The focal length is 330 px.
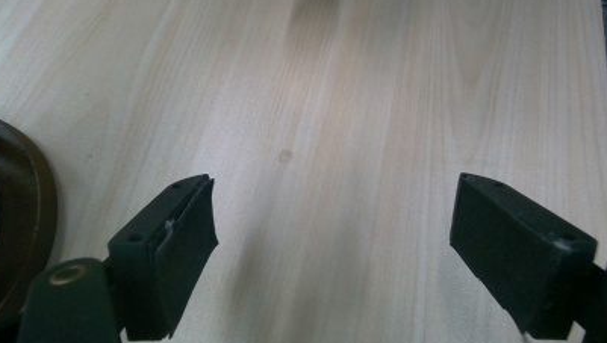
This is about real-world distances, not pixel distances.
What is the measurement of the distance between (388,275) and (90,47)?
17.4 cm

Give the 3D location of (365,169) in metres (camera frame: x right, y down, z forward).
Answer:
(0.027, -0.001, 0.146)

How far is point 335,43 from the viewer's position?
168mm

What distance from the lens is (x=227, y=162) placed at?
144mm

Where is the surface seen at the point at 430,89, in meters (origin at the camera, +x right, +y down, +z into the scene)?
(0.063, -0.040, 0.162)

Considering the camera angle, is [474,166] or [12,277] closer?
[12,277]

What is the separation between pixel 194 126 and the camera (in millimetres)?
148

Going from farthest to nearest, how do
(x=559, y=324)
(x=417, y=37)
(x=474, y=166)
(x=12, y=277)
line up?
(x=417, y=37)
(x=474, y=166)
(x=12, y=277)
(x=559, y=324)

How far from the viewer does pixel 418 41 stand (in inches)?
6.75

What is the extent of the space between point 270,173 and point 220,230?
0.105 ft

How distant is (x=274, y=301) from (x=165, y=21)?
0.476 feet

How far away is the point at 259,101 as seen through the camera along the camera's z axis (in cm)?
15.4

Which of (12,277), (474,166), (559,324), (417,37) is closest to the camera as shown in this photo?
(559,324)

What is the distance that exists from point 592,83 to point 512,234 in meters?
0.15

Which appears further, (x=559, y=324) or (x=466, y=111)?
(x=466, y=111)

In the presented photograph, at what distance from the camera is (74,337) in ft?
0.15

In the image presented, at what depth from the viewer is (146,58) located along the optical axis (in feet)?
0.52

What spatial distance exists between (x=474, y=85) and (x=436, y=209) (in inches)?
2.74

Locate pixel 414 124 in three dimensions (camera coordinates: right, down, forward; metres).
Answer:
(0.052, -0.022, 0.155)

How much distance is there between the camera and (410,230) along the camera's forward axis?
13.8 cm

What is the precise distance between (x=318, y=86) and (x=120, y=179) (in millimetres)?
98

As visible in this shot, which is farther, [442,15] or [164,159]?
[442,15]

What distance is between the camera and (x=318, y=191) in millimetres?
142
